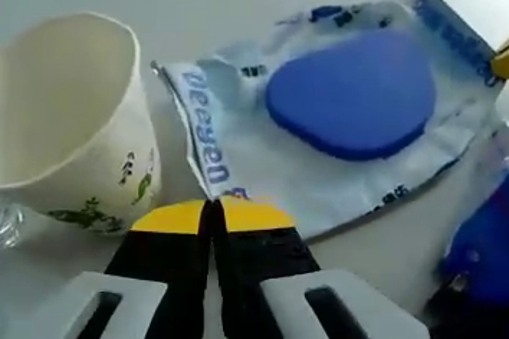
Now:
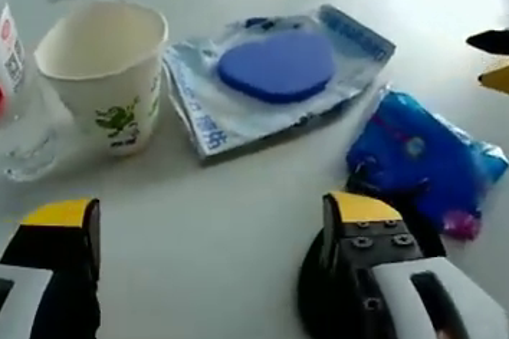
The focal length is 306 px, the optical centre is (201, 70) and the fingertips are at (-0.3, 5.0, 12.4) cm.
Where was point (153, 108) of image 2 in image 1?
[140, 192]
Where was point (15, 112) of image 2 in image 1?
out of view
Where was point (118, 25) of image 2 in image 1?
[80, 52]
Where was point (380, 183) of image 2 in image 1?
[479, 290]
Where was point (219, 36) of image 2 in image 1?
[269, 41]
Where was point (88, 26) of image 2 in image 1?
[34, 59]
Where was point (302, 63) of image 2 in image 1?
[391, 90]
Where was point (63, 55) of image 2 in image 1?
out of view
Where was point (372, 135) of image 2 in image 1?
[481, 220]
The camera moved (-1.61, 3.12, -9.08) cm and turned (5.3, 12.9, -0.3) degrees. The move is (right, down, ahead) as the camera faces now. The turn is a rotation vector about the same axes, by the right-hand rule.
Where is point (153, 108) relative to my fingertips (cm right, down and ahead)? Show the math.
In image 1: (140, 192)
Lens distortion: small
Corrected for the turn = (140, 192) rotated by (-5.3, -12.9, 0.3) degrees = (58, 237)
Disparity in y = 237 - 108 = 129 px
Pixels from centre = 237 - 70 = 167 px
Depth = (focal length * move down - pixels from centre * move ahead) / disparity = (306 * 3.12 - 167 * (-9.08)) / 129 = (954.72 - (-1516.36)) / 129 = 2471.08 / 129 = 19.2 cm
Right of the camera = (x - centre x) * depth / focal length = (153 - 201) * 19.2 / 306 = -3.0 cm
Down from the camera = (y - centre y) * depth / focal length = (108 - 70) * 19.2 / 306 = 2.4 cm
Offset = (right, down, depth) - fingertips = (-3.0, 2.4, 19.2) - (-0.3, 5.0, 12.4) = (-2.7, -2.6, 6.8) cm
Would the fingertips close on that exact spot? no
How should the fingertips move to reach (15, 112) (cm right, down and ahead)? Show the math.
In image 1: out of view, so can't triangulate
Depth by eye: about 13.5 cm
Right of the camera: about -9.6 cm
Down from the camera: about 2.2 cm
Offset = (right, down, depth) - fingertips = (-9.6, 2.2, 13.5) - (-0.3, 5.0, 12.4) = (-9.3, -2.8, 1.1) cm
Would the fingertips close on that exact spot? no
